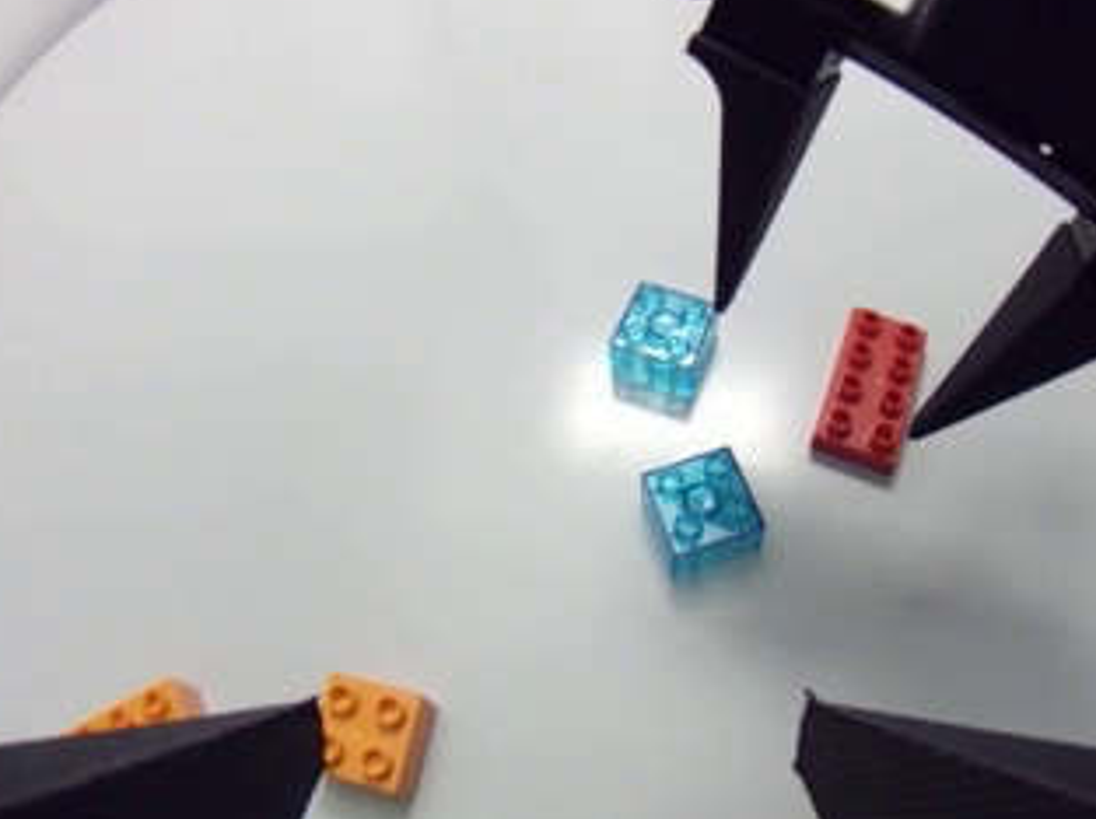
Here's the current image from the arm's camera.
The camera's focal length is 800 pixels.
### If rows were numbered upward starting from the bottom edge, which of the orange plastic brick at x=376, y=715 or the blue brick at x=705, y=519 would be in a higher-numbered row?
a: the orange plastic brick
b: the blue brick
b

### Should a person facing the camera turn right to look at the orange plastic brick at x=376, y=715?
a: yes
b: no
a

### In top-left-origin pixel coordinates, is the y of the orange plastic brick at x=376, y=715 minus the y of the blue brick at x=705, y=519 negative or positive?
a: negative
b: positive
b

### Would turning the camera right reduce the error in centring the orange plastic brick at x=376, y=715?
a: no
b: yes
a

